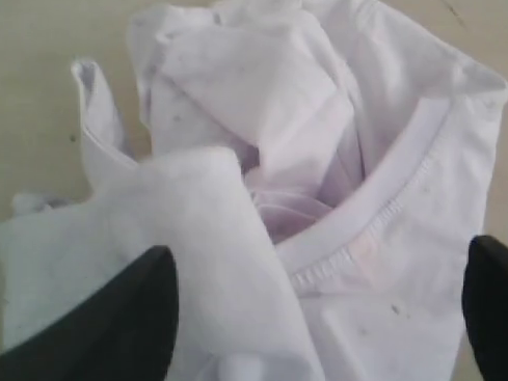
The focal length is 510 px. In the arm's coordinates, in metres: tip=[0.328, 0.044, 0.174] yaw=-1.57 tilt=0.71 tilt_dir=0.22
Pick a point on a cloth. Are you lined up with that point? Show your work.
Cloth: pixel (279, 107)
Where the gripper would land if it went straight down: (370, 303)
Error right in the picture: about -0.039 m
Error up in the picture: about 0.090 m
Picture right, in the arm's axes = (cos(yaw), sin(yaw)) = (cos(-1.57), sin(-1.57)) = (0.001, -1.000)
Picture up, in the arm's axes = (-sin(yaw), cos(yaw)) = (1.000, 0.001)
Move = error right * picture right + error up * picture up = -0.039 * (0.001, -1.000) + 0.090 * (1.000, 0.001) = (0.090, 0.039) m
Goal = tip + move = (0.328, 0.044) + (0.090, 0.039) = (0.418, 0.083) m
Distance to move = sqrt(0.090^2 + 0.039^2) = 0.098 m
Lined up (within 0.02 m)? 0.098 >= 0.02, so no
